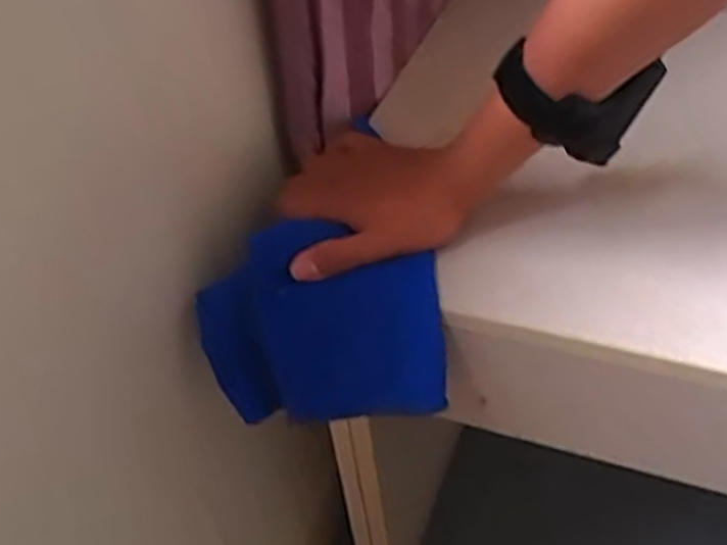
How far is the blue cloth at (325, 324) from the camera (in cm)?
49.5
